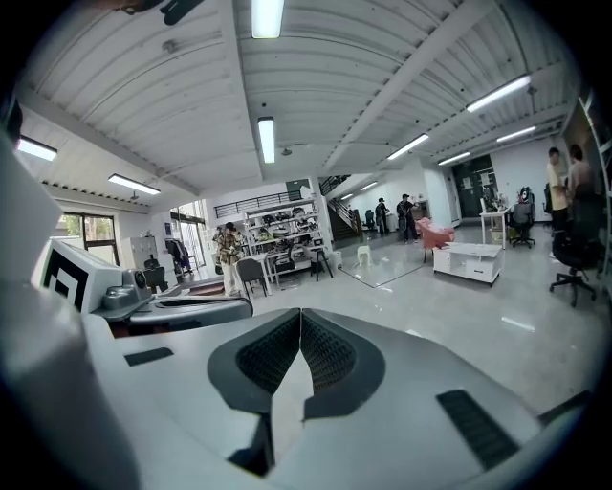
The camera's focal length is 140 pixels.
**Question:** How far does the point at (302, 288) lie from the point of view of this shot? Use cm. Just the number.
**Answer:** 278.9

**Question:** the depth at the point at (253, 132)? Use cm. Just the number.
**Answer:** 201.9

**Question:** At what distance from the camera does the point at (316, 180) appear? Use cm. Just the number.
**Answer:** 417.2

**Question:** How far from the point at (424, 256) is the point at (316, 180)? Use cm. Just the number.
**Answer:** 355.0

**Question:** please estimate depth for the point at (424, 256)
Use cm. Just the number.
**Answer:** 279.3

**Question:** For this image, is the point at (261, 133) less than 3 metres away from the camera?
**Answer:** yes

